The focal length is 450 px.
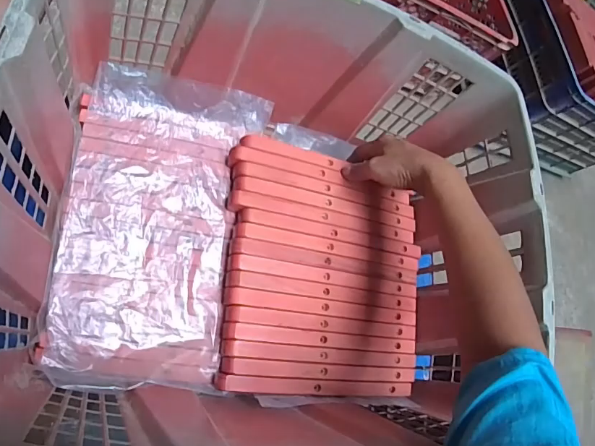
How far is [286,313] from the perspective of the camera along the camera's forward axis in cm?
42.9

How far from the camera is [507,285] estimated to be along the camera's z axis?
0.32m

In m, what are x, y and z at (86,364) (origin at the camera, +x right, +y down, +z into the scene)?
(-0.184, 0.123, 0.345)

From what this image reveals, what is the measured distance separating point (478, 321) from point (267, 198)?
24.0 cm

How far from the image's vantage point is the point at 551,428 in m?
0.22

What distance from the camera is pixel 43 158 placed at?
1.085ft

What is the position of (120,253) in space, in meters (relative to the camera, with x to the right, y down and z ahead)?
(-0.165, 0.027, 0.394)

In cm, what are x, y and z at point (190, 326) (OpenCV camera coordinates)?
(-10.0, 9.8, 40.3)

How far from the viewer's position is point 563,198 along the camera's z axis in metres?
1.36

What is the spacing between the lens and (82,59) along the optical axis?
0.40m

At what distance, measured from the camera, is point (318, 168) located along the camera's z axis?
492 mm

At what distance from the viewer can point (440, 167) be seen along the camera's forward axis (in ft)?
1.35

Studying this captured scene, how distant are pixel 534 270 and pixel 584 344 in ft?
1.68

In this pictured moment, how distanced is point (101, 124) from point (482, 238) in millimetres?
380

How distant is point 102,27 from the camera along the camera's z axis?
366 millimetres

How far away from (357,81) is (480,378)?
322 mm

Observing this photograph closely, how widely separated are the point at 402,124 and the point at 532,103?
0.69 metres

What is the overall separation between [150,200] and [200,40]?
166 mm
